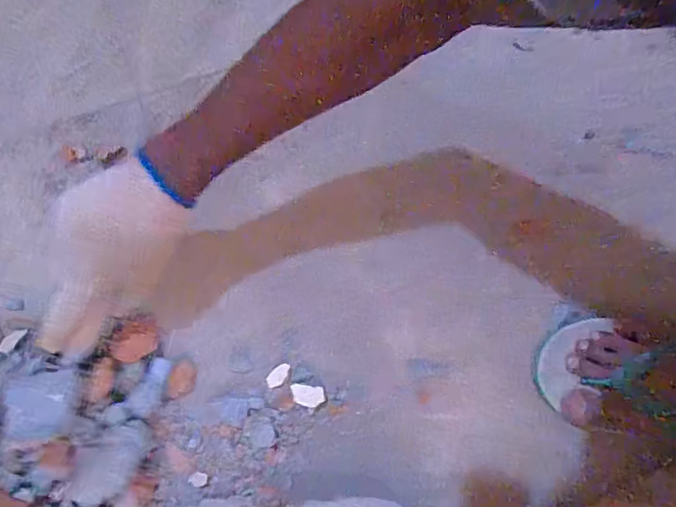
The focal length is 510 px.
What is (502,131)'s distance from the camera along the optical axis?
561mm

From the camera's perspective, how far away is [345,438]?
490 millimetres

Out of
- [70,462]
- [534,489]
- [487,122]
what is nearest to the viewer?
[70,462]

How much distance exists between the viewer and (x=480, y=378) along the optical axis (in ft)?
1.698

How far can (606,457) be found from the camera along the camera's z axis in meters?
0.497

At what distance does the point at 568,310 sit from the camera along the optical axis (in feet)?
1.746

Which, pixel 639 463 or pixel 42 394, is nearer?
pixel 42 394

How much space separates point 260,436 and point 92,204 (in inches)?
12.20

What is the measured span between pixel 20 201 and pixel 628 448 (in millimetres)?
676

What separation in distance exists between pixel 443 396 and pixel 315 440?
135 mm

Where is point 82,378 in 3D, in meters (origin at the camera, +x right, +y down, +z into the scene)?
(-0.232, 0.114, 0.458)

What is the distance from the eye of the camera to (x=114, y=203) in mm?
561

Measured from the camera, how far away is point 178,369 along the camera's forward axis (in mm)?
496

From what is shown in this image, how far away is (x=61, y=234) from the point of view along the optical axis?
0.545 meters

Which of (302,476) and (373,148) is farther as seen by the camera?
(373,148)

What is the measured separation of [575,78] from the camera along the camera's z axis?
0.516 metres

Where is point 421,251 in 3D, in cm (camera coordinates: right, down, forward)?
(9.1, -0.2, 56.2)

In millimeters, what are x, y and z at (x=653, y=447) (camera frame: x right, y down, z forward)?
(302, 186, 493)

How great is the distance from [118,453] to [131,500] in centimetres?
4.0

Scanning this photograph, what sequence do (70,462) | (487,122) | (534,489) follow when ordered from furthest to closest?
(487,122), (534,489), (70,462)

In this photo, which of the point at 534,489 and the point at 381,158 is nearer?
the point at 534,489

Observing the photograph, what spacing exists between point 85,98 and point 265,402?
424mm

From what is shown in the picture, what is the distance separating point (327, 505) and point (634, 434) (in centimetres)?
30.9
